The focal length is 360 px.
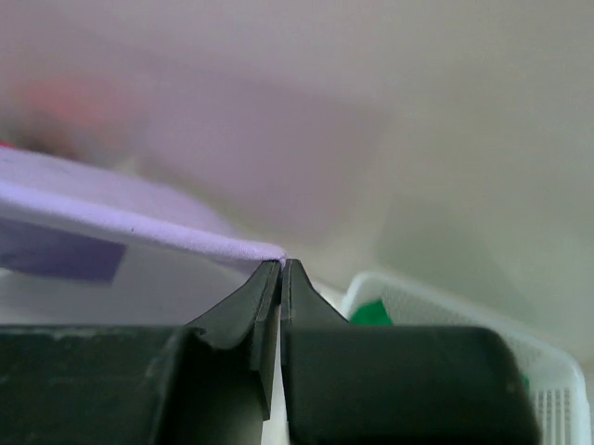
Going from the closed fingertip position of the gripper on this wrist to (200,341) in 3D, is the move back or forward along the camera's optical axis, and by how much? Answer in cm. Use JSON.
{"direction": "back", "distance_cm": 10.7}

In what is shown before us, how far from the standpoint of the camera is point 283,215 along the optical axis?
57.3cm

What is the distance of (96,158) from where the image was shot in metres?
0.68

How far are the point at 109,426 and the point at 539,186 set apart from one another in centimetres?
41.9

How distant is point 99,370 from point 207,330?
1.75 inches

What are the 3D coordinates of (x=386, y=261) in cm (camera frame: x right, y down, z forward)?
(13.6, 5.2, 55.6)

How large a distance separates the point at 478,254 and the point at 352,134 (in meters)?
0.23

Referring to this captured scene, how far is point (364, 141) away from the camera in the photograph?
40.1cm

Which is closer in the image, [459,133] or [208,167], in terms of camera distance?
[459,133]

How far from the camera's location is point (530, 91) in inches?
11.56

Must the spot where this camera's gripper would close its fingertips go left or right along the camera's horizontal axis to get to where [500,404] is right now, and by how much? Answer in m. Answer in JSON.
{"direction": "right", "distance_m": 0.024}

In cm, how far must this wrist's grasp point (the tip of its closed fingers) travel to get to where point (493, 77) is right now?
26.4

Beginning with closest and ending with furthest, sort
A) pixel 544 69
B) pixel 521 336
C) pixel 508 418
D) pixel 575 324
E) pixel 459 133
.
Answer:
pixel 508 418
pixel 544 69
pixel 459 133
pixel 575 324
pixel 521 336

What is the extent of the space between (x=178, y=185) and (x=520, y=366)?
2.079 feet

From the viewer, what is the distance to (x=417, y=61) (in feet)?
1.02

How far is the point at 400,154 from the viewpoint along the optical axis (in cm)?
39.5

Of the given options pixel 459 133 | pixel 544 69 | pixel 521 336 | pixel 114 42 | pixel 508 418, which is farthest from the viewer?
pixel 521 336

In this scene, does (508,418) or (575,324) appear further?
(575,324)

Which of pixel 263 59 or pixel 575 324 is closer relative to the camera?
pixel 263 59

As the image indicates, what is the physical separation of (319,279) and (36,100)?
0.58 m

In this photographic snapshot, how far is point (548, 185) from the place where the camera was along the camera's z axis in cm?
35.1

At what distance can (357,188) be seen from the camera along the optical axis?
1.515 ft

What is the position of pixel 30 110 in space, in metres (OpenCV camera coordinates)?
(-0.487, -0.214, 0.655)

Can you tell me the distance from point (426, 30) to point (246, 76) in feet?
0.63

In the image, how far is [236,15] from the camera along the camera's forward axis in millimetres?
343

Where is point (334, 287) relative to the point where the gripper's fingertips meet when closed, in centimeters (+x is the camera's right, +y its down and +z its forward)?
(7.6, 9.5, 52.7)

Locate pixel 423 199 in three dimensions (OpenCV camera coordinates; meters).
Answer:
(0.150, -0.034, 0.431)
